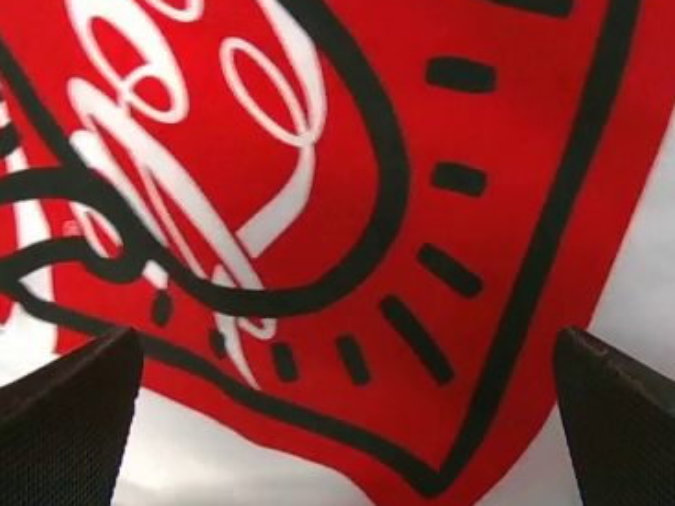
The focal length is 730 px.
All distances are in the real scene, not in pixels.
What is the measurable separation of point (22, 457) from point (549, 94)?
11.2 centimetres

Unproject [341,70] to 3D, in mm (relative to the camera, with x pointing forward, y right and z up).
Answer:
(158, 1, 40)

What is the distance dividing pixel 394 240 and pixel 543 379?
0.046 metres

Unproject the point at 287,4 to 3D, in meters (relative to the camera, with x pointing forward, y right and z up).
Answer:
(0.158, -0.011, 0.054)

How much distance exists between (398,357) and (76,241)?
9.6 cm

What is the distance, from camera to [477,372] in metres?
0.168

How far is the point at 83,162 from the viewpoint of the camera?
0.633 feet

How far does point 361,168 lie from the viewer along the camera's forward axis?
163mm

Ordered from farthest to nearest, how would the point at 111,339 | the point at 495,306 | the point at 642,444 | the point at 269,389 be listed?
the point at 269,389
the point at 495,306
the point at 111,339
the point at 642,444

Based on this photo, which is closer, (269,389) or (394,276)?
(394,276)

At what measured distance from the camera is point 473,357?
16.7cm

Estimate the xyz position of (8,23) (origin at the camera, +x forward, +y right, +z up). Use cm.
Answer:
(18.8, -8.5, 6.0)

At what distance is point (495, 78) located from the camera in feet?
0.477

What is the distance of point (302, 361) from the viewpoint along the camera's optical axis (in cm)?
18.6

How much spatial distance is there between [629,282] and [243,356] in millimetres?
98

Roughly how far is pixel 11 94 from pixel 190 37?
0.196 feet

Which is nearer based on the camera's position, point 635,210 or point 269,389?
point 635,210

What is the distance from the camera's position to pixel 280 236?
0.177 m

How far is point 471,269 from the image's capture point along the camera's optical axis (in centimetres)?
16.0

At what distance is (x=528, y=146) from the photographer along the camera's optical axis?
0.483ft

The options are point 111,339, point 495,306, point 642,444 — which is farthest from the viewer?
point 495,306

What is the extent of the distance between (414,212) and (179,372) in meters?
0.086

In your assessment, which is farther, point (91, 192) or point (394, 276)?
point (91, 192)
